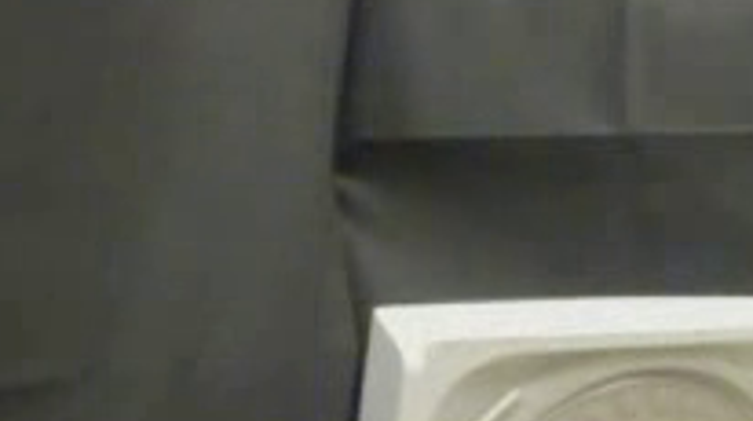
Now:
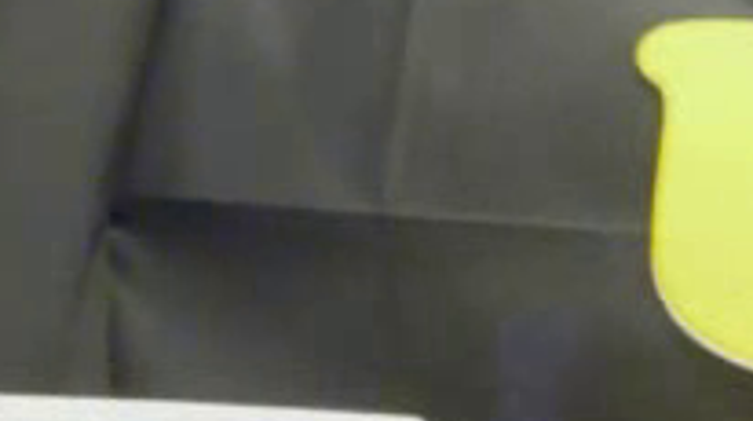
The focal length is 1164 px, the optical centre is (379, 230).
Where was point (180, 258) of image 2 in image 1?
[417, 199]
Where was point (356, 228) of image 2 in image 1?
[604, 153]
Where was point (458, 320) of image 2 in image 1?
[718, 231]
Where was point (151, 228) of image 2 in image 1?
[382, 173]
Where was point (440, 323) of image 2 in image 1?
[700, 236]
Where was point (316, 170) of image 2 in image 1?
[554, 98]
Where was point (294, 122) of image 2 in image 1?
[523, 53]
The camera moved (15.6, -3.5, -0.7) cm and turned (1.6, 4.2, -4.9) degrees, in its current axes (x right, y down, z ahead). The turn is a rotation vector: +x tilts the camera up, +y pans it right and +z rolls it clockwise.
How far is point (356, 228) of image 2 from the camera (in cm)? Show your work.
Same point in image 1: (604, 153)
Lens distortion: too large to triangulate
Estimated depth ≈ 108.5 cm
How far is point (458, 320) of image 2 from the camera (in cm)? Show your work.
Same point in image 1: (718, 231)
Lens distortion: too large to triangulate
Estimated depth ≈ 102.9 cm
